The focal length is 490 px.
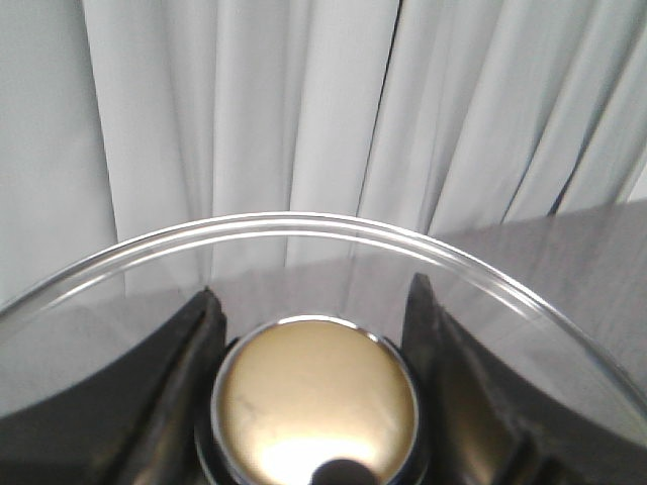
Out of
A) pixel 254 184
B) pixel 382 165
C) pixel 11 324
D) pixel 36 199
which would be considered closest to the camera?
pixel 11 324

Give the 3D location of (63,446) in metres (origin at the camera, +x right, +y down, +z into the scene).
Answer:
(-0.033, 0.028, 0.062)

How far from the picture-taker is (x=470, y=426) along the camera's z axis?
0.083 metres

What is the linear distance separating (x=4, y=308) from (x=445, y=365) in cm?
13.9

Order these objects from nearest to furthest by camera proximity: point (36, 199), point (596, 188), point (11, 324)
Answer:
point (11, 324)
point (36, 199)
point (596, 188)

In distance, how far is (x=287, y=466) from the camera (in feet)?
0.271

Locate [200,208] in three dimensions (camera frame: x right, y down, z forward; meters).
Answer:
(-0.134, -0.012, 0.538)

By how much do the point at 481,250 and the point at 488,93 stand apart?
220mm

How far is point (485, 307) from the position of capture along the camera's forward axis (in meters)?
0.191

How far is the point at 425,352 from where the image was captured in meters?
0.107

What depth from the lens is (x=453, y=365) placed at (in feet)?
0.306

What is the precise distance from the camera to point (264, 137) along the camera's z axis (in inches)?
20.64

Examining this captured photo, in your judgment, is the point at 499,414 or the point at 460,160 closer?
the point at 499,414

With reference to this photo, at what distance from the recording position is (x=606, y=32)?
2.029ft

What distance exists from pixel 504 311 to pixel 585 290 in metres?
0.541

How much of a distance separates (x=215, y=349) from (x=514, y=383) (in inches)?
2.37

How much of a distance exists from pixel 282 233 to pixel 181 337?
126 millimetres

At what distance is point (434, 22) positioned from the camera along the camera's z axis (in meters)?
0.523

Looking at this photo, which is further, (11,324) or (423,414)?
(11,324)

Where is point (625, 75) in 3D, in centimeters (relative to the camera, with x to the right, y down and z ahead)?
(41.3, -19.9, 68.6)

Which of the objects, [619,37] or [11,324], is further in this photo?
[619,37]

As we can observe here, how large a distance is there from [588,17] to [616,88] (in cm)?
14.2

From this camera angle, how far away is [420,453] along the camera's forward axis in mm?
89
